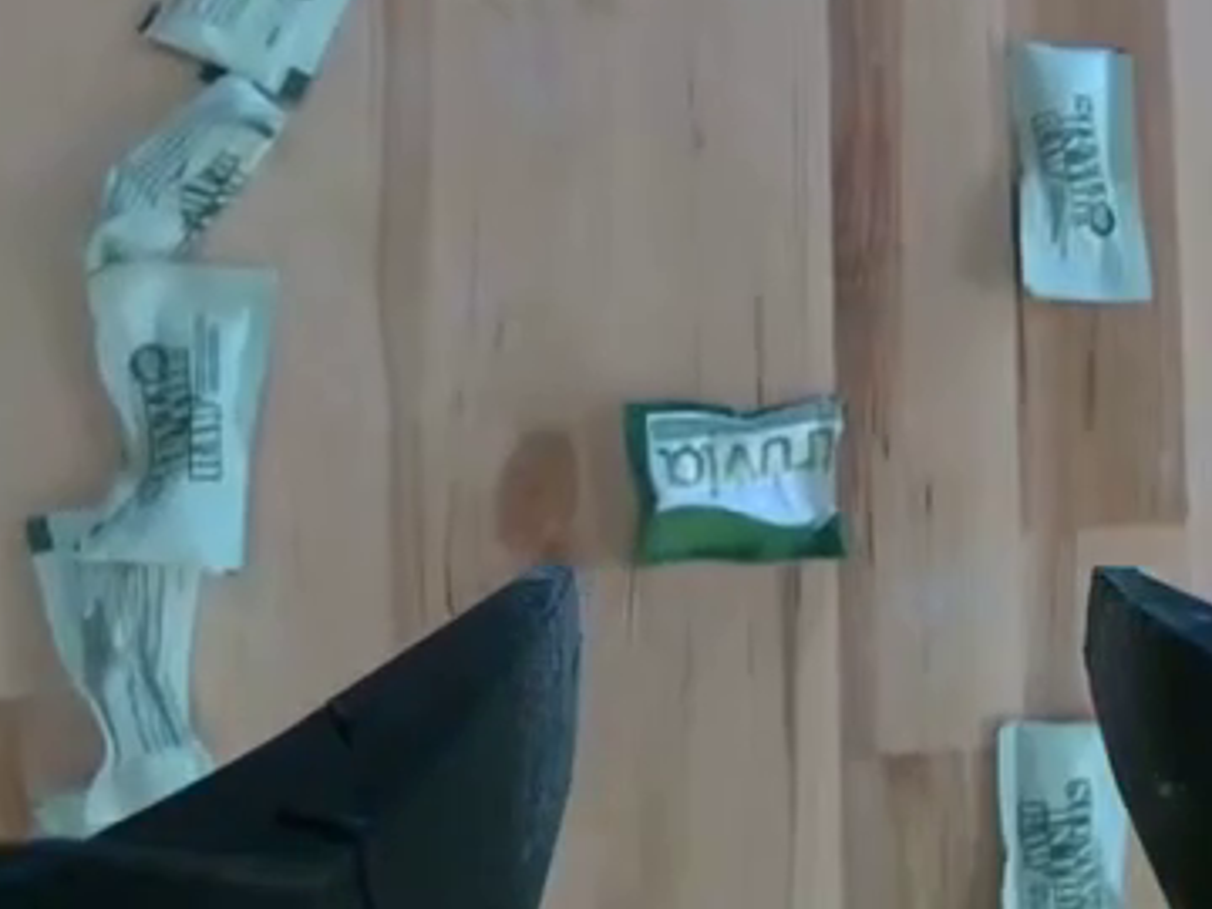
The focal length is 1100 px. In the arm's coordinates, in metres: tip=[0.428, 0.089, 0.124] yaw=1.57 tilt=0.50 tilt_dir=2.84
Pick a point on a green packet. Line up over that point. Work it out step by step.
Green packet: at (738, 469)
Spot straight below the gripper: (698, 572)
Offset right in the picture ≈ 0.008 m
Offset up in the picture ≈ 0.022 m
Picture right, in the arm's axes = (cos(yaw), sin(yaw)) = (cos(1.57), sin(1.57)) = (0.001, 1.000)
Picture up, in the arm's axes = (-sin(yaw), cos(yaw)) = (-1.000, 0.001)
Move = offset right × picture right + offset up × picture up = 0.008 × (0.001, 1.000) + 0.022 × (-1.000, 0.001) = (-0.022, 0.008) m
Target = tip + move = (0.428, 0.089) + (-0.022, 0.008) = (0.406, 0.097) m
Length of the move = √((-0.022)² + 0.008²) = 0.023 m
Already lined up (within 0.02 m)? 0.023 ≥ 0.02, so no
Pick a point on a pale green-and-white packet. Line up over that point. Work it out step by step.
Pale green-and-white packet: at (1082, 217)
Spot straight below the gripper: (698, 572)
Offset right in the picture ≈ 0.090 m
Offset up in the picture ≈ 0.082 m
Picture right, in the arm's axes = (cos(yaw), sin(yaw)) = (cos(1.57), sin(1.57)) = (0.001, 1.000)
Picture up, in the arm's axes = (-sin(yaw), cos(yaw)) = (-1.000, 0.001)
Move = offset right × picture right + offset up × picture up = 0.090 × (0.001, 1.000) + 0.082 × (-1.000, 0.001) = (-0.082, 0.090) m
Target = tip + move = (0.428, 0.089) + (-0.082, 0.090) = (0.346, 0.179) m
Length of the move = √((-0.082)² + 0.090²) = 0.122 m
Already lined up (within 0.02 m)? 0.122 ≥ 0.02, so no
